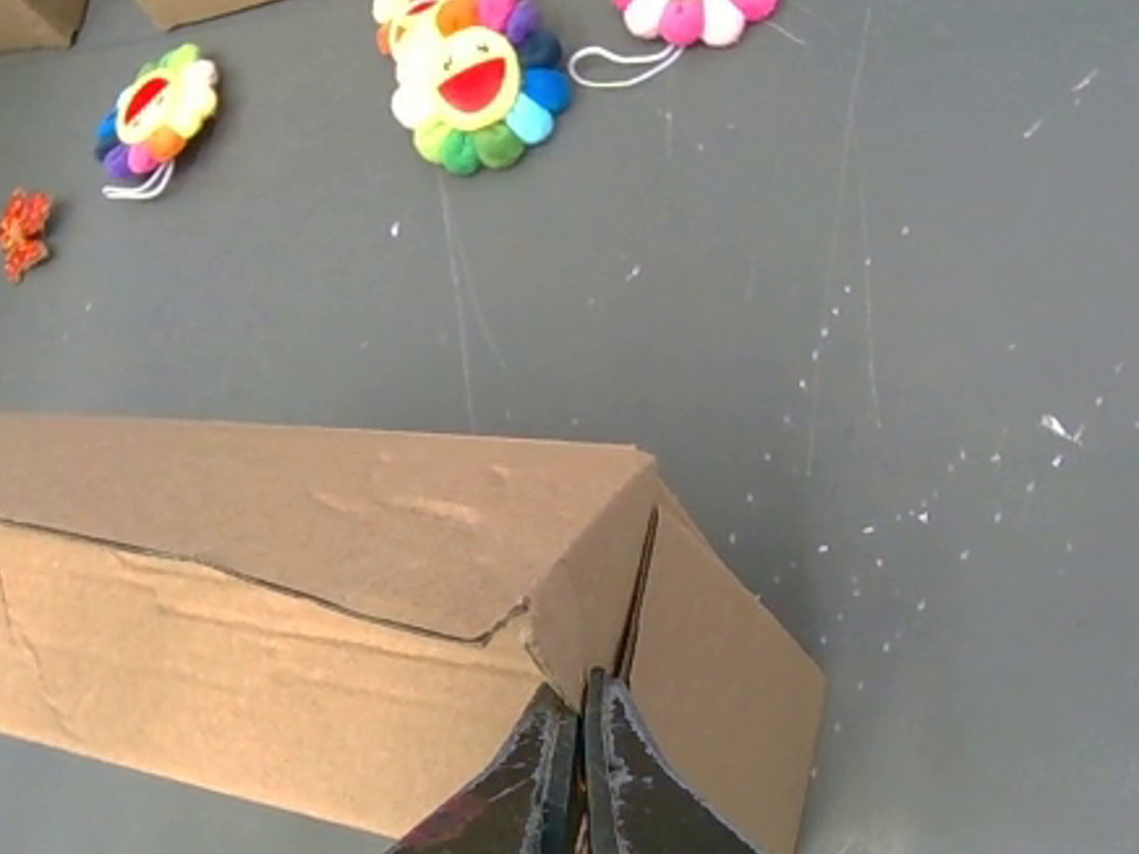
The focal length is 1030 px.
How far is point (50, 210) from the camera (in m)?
0.508
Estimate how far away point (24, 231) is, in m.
0.500
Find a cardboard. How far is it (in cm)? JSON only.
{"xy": [549, 565], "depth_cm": 14.1}
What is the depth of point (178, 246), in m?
0.472
